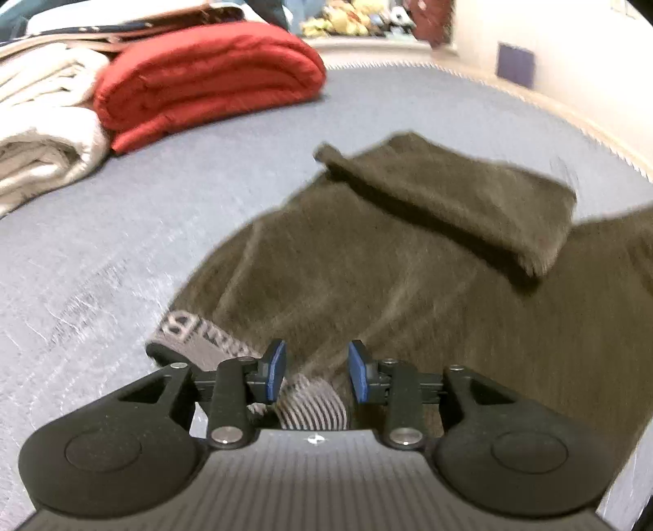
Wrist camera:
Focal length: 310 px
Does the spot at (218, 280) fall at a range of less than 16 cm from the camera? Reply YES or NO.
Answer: NO
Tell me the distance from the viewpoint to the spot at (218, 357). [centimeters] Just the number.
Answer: 18.7
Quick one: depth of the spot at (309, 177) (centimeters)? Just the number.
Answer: 40.8
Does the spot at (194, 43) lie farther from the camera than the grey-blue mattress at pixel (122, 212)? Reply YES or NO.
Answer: YES
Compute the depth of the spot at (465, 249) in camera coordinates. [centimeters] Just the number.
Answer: 25.6
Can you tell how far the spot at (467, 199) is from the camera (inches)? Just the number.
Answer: 10.7
